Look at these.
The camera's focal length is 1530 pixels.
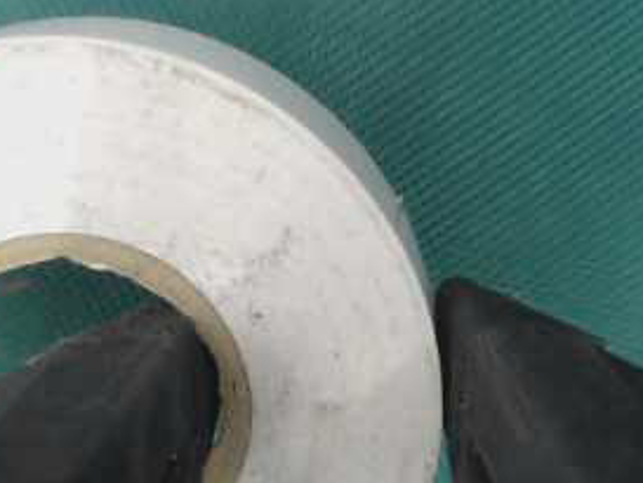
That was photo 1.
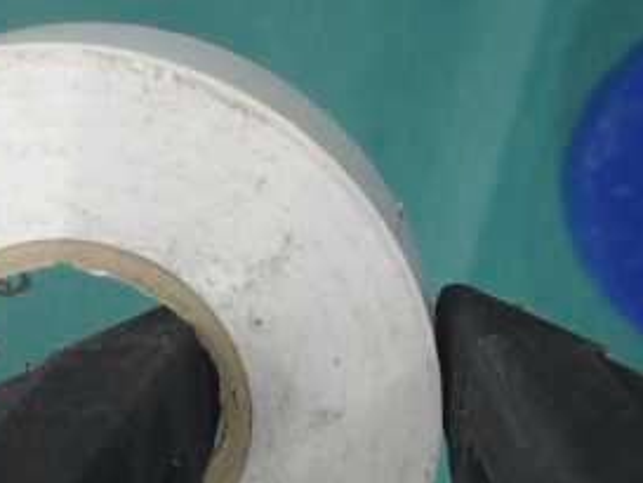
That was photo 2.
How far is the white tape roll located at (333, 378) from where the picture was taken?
14.7 cm.
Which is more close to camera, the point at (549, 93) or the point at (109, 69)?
The point at (109, 69).
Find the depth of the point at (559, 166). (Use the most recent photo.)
32.0 cm.
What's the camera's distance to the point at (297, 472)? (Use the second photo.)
15.1 cm.
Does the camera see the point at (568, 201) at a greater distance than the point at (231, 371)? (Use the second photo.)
Yep.
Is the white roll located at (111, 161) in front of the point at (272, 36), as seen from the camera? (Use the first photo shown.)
Yep.
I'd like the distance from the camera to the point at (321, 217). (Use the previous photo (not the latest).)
14.1 cm.
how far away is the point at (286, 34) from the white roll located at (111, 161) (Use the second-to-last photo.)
5.3 cm.
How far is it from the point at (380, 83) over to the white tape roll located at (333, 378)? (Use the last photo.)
17.4 cm.
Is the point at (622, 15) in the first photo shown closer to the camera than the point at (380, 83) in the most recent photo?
Yep.
